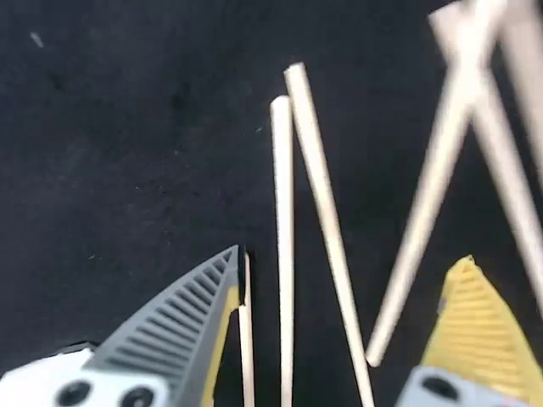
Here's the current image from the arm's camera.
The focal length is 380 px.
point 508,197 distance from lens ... 152 millimetres
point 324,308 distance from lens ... 182 millimetres
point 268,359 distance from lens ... 200 millimetres
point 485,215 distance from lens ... 156 millimetres
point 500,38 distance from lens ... 126 millimetres
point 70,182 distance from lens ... 155 millimetres
